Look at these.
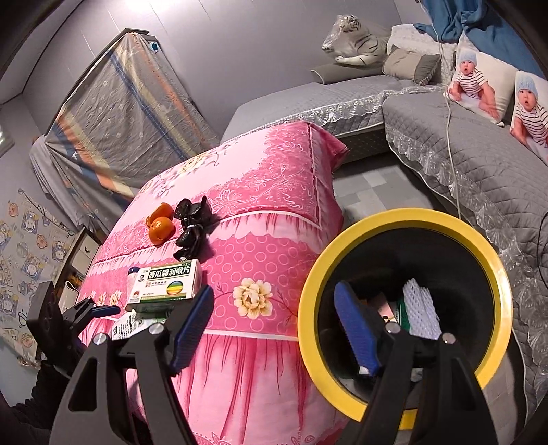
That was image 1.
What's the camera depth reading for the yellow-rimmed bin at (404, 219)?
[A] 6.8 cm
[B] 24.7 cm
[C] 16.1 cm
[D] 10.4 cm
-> [B] 24.7 cm
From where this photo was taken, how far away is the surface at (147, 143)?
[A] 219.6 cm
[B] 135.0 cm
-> [B] 135.0 cm
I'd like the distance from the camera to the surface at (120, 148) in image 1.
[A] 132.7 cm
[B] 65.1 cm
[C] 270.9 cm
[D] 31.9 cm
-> [A] 132.7 cm
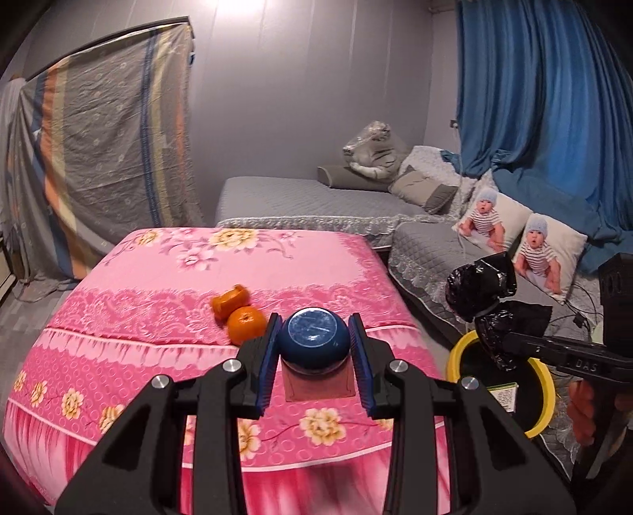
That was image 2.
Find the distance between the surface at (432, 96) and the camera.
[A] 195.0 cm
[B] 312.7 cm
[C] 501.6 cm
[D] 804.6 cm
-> [A] 195.0 cm
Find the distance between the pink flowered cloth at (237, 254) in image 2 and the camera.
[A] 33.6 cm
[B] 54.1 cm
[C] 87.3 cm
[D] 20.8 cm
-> [B] 54.1 cm
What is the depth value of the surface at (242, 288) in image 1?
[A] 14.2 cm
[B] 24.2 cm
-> [B] 24.2 cm
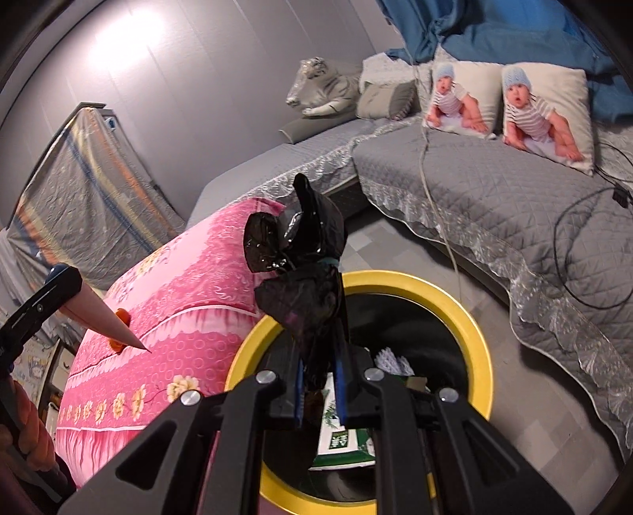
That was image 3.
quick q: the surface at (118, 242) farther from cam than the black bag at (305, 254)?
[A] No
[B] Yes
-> [B] Yes
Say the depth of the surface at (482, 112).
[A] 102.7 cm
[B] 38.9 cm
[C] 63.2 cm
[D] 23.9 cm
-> [C] 63.2 cm
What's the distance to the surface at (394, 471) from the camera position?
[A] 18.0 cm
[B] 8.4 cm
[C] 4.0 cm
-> [C] 4.0 cm
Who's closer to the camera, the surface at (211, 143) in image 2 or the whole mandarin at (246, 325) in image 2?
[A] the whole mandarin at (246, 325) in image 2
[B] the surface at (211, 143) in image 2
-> [A] the whole mandarin at (246, 325) in image 2
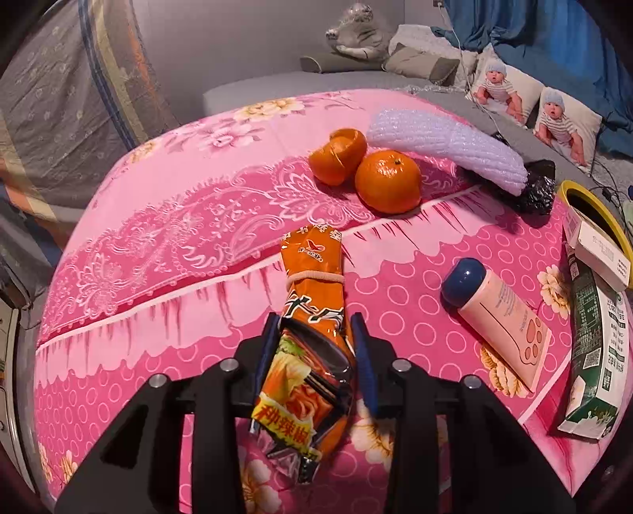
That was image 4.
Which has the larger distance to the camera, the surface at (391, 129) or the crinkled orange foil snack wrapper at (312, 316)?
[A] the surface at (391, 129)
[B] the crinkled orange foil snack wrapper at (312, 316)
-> [A] the surface at (391, 129)
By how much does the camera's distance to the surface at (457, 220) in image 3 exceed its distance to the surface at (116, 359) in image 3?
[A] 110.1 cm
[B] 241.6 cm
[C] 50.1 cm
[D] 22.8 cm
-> [D] 22.8 cm
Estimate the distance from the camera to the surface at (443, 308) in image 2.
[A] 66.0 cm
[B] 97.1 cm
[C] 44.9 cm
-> [B] 97.1 cm
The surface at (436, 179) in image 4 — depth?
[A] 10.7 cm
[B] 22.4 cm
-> [B] 22.4 cm
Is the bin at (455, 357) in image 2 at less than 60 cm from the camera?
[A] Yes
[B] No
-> [A] Yes
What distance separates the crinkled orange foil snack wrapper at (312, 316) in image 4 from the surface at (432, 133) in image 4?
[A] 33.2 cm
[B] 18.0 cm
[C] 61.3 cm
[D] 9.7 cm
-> [B] 18.0 cm
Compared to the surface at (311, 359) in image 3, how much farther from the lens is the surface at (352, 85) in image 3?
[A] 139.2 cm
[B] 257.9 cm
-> [A] 139.2 cm
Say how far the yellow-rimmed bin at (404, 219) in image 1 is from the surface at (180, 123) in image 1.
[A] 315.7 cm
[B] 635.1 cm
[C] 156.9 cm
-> [C] 156.9 cm
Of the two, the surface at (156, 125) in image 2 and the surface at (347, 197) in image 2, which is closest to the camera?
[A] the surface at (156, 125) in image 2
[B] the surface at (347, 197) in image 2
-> [A] the surface at (156, 125) in image 2
